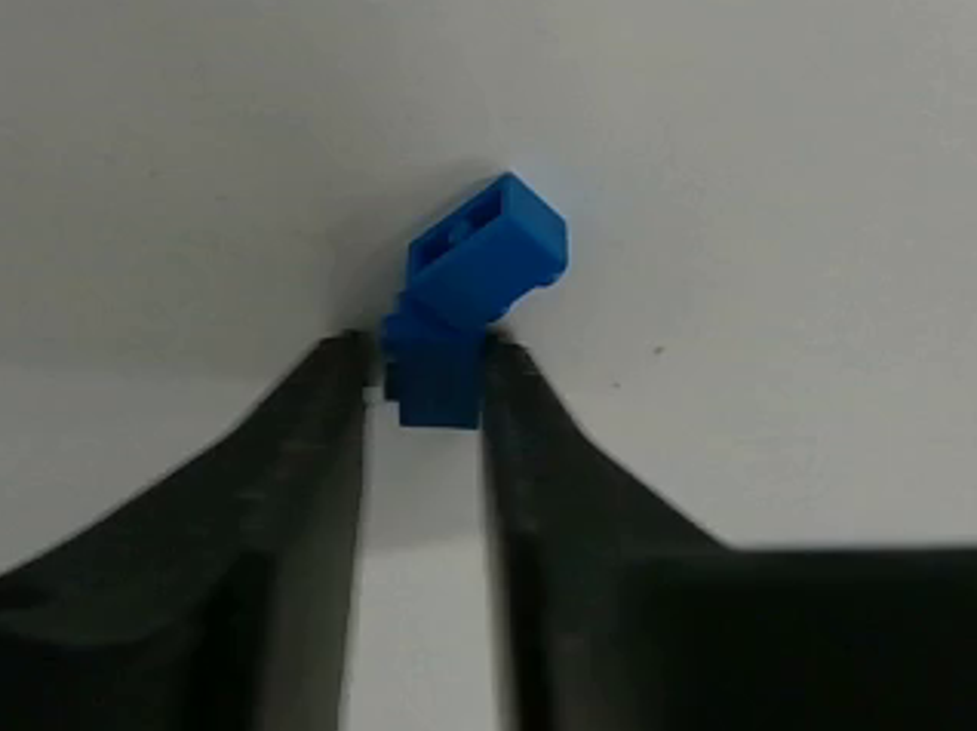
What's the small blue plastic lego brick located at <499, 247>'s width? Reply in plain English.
The width across the small blue plastic lego brick located at <499, 247> works out to 1.2cm.

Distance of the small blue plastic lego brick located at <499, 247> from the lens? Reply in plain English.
Seen from the camera, the small blue plastic lego brick located at <499, 247> lies at a depth of 13.3cm.

